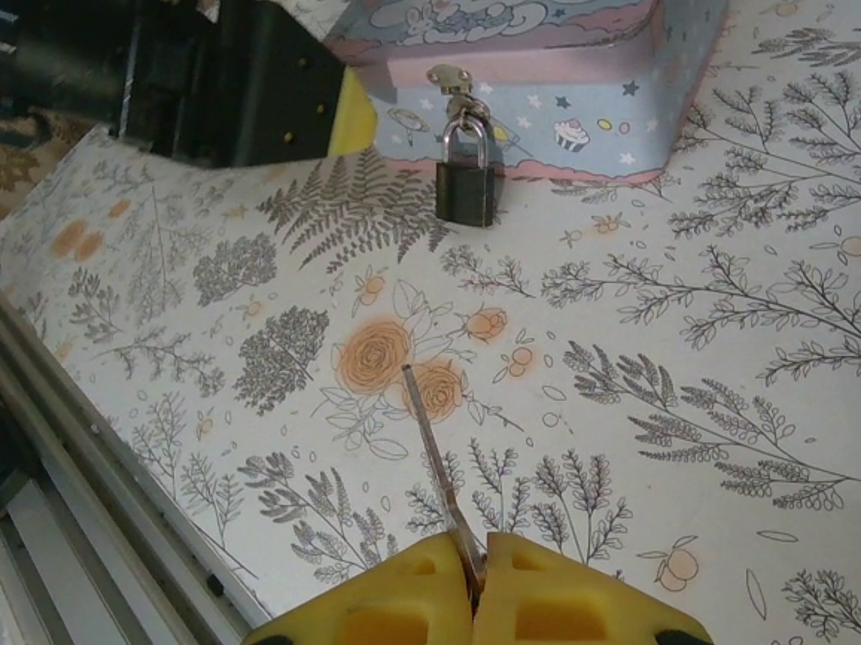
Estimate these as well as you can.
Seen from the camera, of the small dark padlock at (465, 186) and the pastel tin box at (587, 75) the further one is the small dark padlock.
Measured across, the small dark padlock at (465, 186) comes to 3 cm.
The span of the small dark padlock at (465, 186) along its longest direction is 5 cm.
